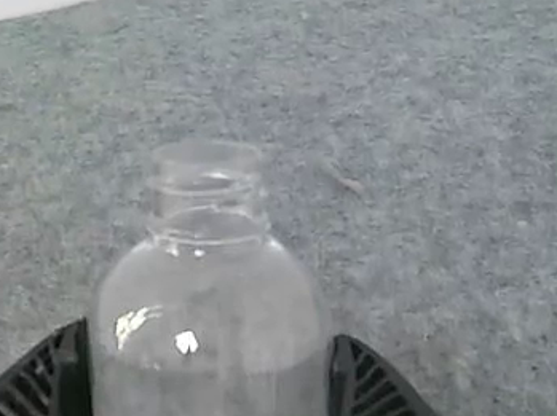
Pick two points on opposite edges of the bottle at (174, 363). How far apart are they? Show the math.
Physical span ≈ 4.2 cm
Opposite edges: (93, 365), (326, 362)
Apparent span = √((326 - 93)² + (365 - 362)²) = 233 px
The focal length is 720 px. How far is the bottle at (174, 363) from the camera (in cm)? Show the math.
Distance = focal length · physical span / apparent span = 720 · 4.2 / 233 = 13.0 cm
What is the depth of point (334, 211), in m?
0.333
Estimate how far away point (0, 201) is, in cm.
35.0
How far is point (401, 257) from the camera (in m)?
0.312
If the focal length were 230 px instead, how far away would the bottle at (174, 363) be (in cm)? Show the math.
Distance = focal length · physical span / apparent span = 230 · 4.2 / 233 = 4.1 cm
